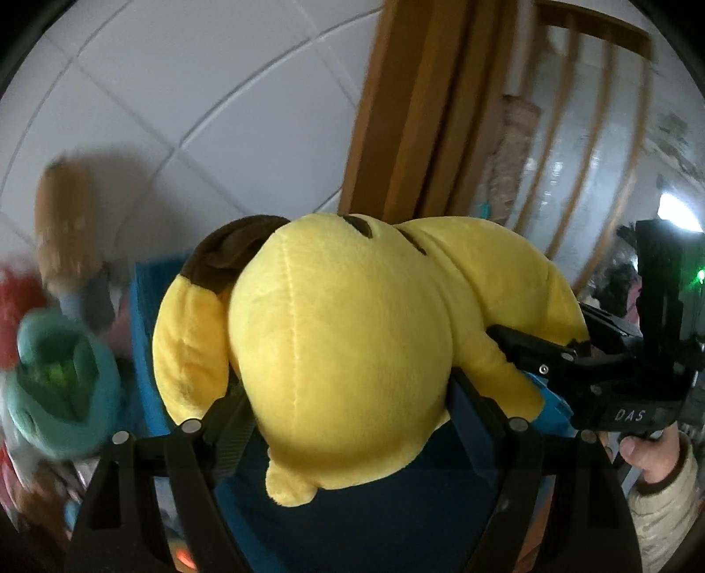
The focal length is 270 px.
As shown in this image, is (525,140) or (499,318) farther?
(525,140)

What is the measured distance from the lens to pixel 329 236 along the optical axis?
0.309 feet

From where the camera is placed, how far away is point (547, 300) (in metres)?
0.144

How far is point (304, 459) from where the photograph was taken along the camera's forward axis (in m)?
0.077

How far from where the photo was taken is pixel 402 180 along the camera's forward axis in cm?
67.3

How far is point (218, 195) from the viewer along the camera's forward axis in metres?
0.581

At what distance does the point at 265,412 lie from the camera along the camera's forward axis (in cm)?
8.1

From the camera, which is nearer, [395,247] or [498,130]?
[395,247]

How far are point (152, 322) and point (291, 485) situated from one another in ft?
0.926

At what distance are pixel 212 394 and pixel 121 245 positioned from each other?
662mm

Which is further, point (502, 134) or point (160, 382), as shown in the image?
point (502, 134)

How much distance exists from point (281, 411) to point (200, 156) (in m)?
0.643

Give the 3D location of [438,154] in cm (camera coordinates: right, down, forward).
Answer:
(25.1, -41.5, 68.2)

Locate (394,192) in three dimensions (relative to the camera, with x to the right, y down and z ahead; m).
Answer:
(0.117, -0.291, 0.702)

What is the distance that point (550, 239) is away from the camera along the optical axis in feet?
3.404

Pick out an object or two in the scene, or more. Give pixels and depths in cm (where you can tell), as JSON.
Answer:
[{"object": "brown plush", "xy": [66, 229]}, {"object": "big yellow plush toy", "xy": [344, 353], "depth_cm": 8.1}, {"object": "white tiled wall", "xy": [198, 110], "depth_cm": 42.3}, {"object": "teal toy", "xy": [62, 379]}]

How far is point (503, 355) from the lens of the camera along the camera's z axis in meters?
0.116

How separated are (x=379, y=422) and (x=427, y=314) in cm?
4.1
